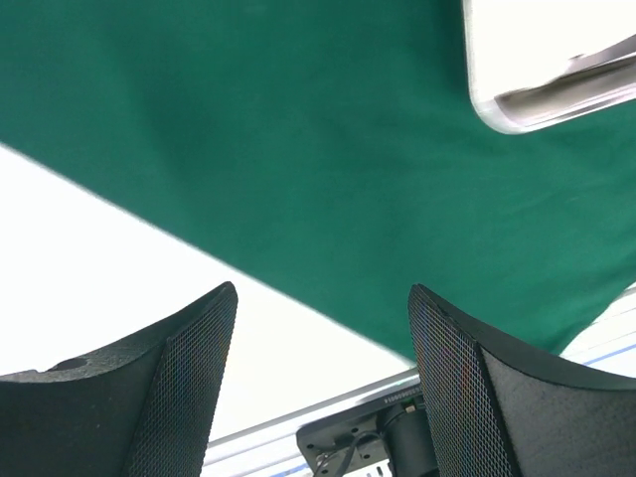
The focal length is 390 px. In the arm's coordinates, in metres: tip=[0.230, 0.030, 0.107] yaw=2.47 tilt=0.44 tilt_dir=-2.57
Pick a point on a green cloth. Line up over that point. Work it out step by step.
Green cloth: pixel (303, 138)
Going straight down, the gripper lands at: (299, 205)
Error right in the image ≈ 0.004 m
Error up in the image ≈ 0.040 m
Image right, in the arm's axes = (cos(yaw), sin(yaw)) = (cos(2.47), sin(2.47)) = (-0.783, 0.622)
Image up, in the arm's axes = (-sin(yaw), cos(yaw)) = (-0.622, -0.783)
Move = error right × image right + error up × image up = 0.004 × (-0.783, 0.622) + 0.040 × (-0.622, -0.783) = (-0.028, -0.029) m
Target = tip + move = (0.230, 0.030) + (-0.028, -0.029) = (0.202, 0.001) m
Length of the move = √((-0.028)² + (-0.029)²) = 0.040 m
Already lined up (within 0.02 m)? 0.040 ≥ 0.02, so no
